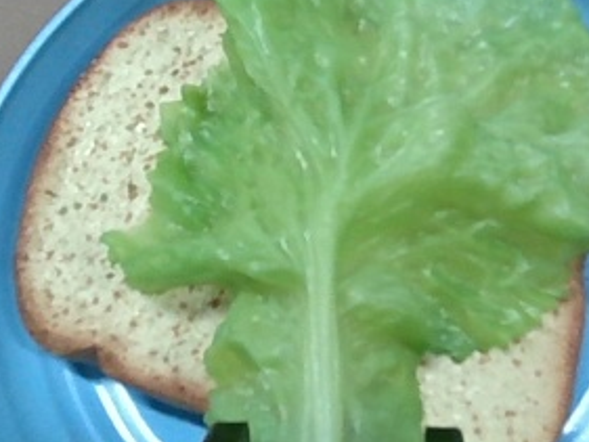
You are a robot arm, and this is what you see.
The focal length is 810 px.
How far off is the green lettuce leaf at (388, 156) from whoever took this picture? No need to be exact. If it isn't there, say 'n/a'.
approximately 176 mm
